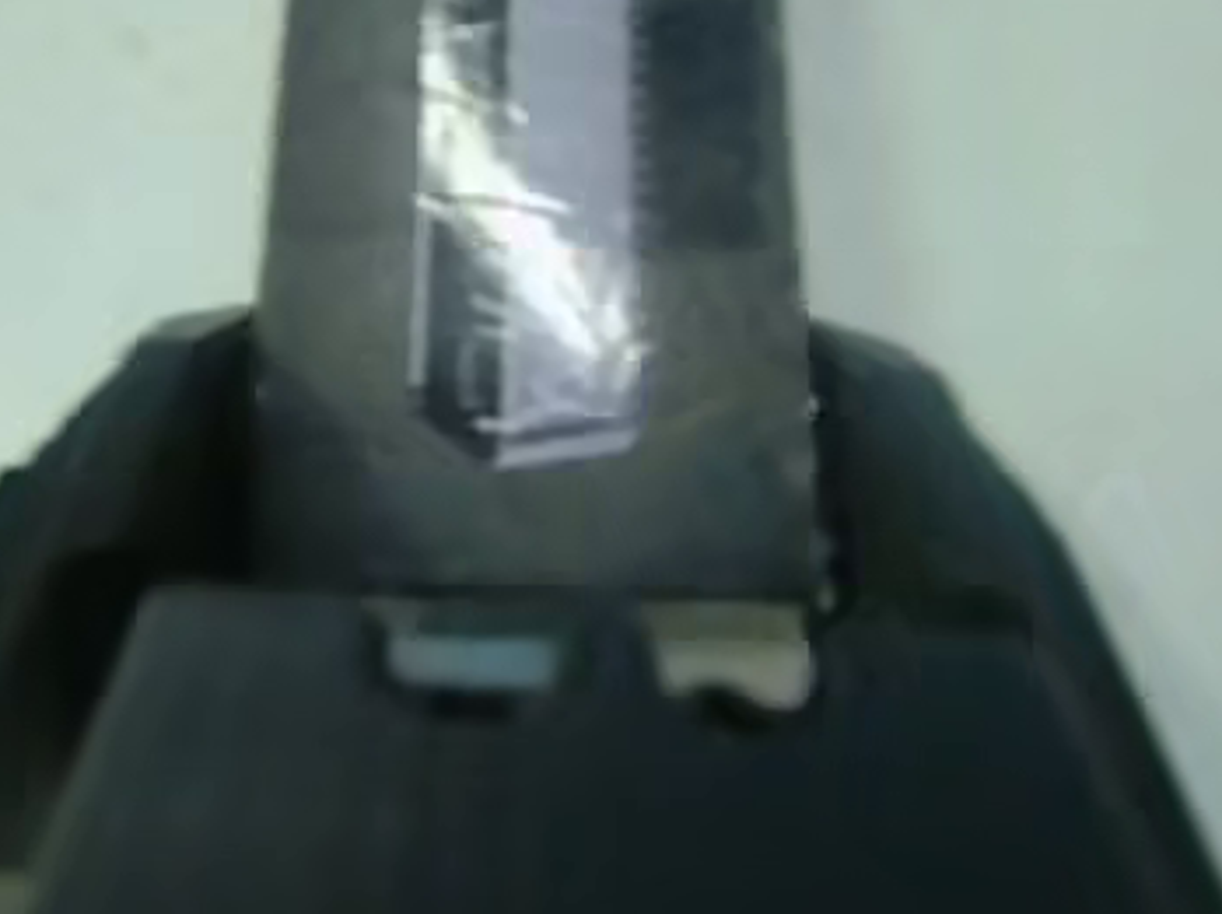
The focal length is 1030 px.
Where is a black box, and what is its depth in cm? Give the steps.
Pixel: (533, 372)
Endpoints: (278, 133), (786, 133)
Size in the image = 786 − 278 = 508 px
Physical size ≈ 4.8 cm
Distance = focal length × physical size ÷ size in the image = 1030 × 4.8 ÷ 508 = 9.7 cm
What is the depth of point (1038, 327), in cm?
11.7
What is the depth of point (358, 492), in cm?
9.0
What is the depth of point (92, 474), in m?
0.079
